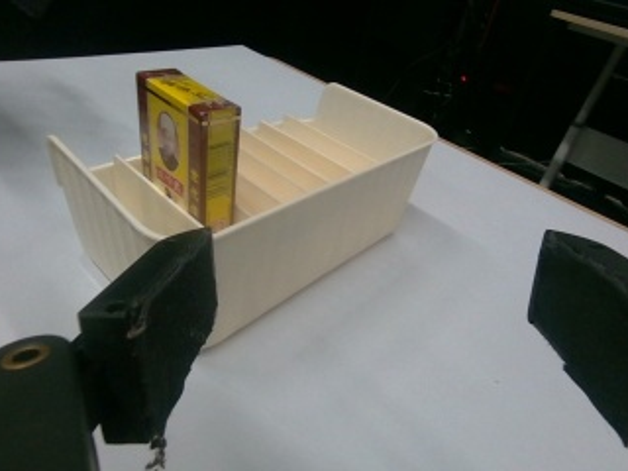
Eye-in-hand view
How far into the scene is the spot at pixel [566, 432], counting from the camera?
~239mm

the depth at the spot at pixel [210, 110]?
~207mm

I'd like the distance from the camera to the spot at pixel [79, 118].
~442mm

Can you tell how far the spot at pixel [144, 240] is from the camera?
~187mm

